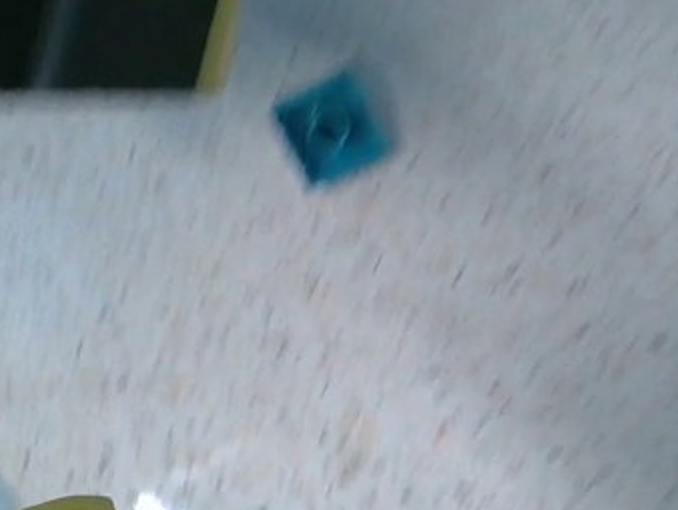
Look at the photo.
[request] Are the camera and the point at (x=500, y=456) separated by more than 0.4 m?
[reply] nope
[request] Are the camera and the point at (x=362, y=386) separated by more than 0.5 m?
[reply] nope
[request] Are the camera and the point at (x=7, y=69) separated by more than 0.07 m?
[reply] yep
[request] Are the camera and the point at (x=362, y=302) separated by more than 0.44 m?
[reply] nope
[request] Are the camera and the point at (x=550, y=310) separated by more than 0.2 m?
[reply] yep
